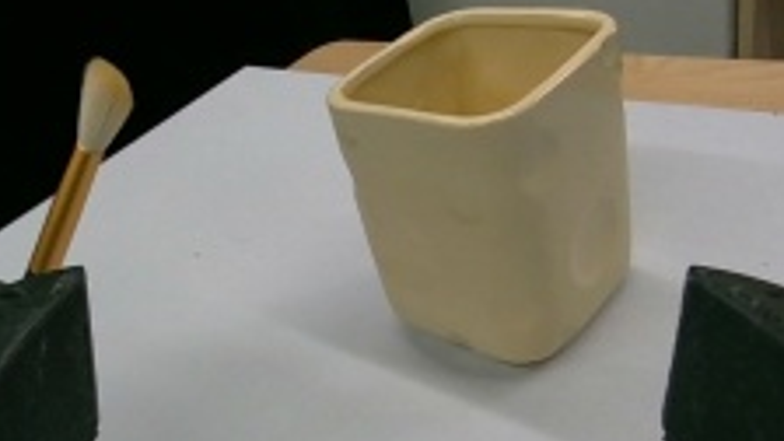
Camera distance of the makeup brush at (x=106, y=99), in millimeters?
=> 178 mm
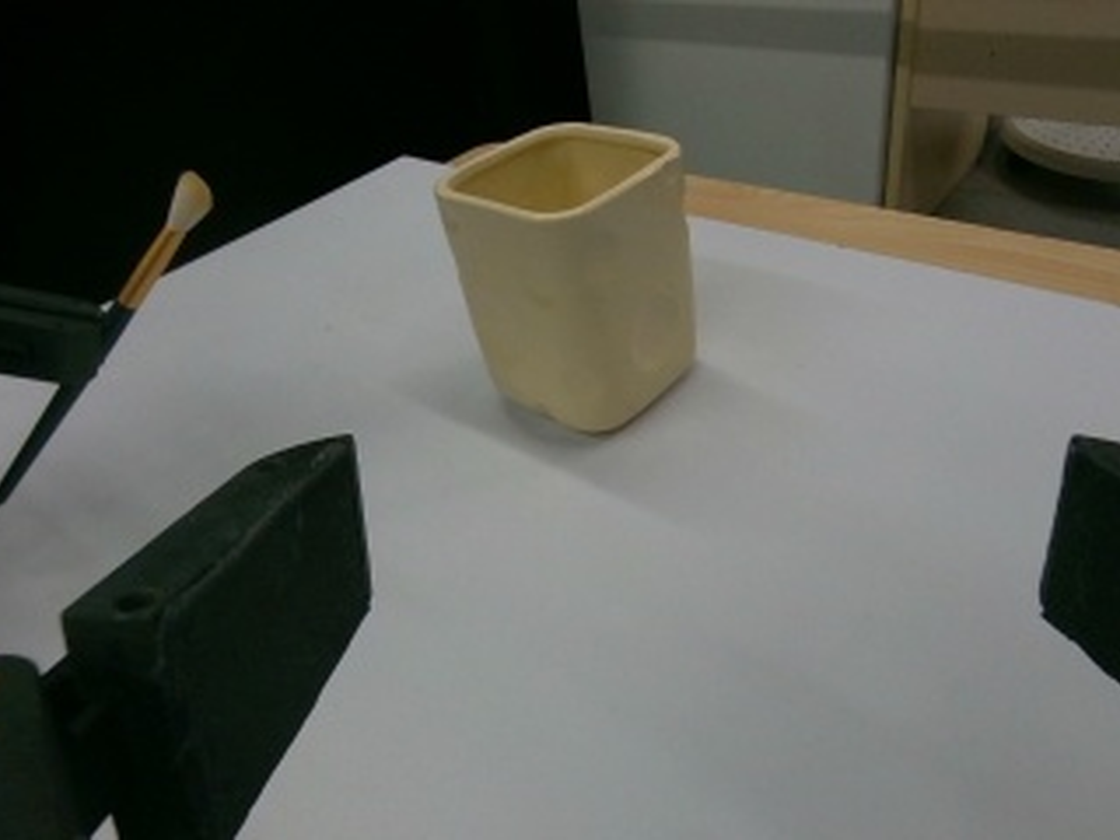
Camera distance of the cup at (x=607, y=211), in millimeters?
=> 276 mm
